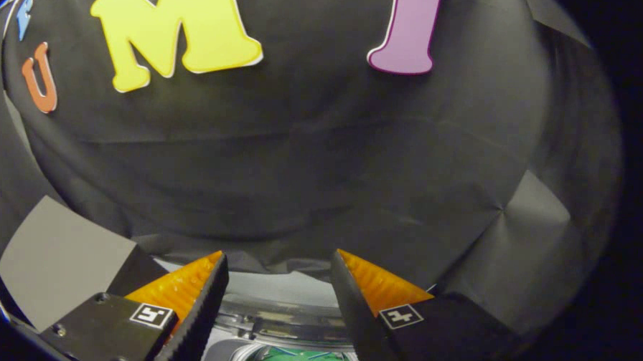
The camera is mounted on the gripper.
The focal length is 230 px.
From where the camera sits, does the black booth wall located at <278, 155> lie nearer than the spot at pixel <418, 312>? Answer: No.
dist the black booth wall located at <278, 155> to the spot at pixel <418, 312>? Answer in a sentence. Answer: The distance of the black booth wall located at <278, 155> from the spot at pixel <418, 312> is about 38.7 cm.
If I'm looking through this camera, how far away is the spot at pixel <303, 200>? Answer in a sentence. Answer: The camera's distance to the spot at pixel <303, 200> comes out to 51.7 cm.
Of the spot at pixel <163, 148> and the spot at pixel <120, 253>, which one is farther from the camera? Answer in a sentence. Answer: Between the spot at pixel <163, 148> and the spot at pixel <120, 253>, the one that lies farther from the camera is the spot at pixel <163, 148>.
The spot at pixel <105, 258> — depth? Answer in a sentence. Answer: The spot at pixel <105, 258> lies at roughly 16.4 cm from the camera.
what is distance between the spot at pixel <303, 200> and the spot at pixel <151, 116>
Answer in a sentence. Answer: In the real scene, the spot at pixel <303, 200> and the spot at pixel <151, 116> are separated by 38.6 cm, point to point.
